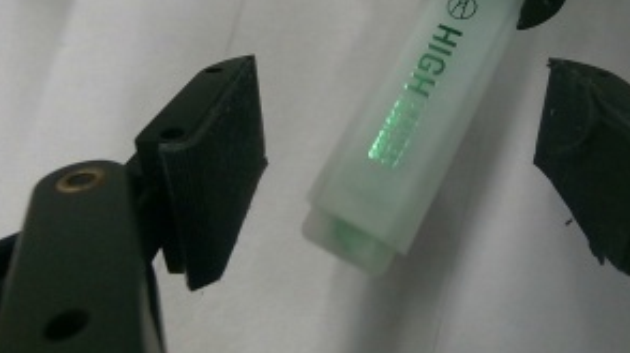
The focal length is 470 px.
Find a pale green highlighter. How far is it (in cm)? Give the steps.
Location: (382, 174)
Edges: (406, 46), (484, 85)
Apparent size = sqrt((484 - 406)^2 + (85 - 46)^2) = 87 px
Real size ≈ 2.0 cm
Depth = focal length * real size / apparent size = 470 * 2.0 / 87 = 10.8 cm
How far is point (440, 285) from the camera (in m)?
0.14
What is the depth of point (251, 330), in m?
0.15
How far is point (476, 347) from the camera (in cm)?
13.3
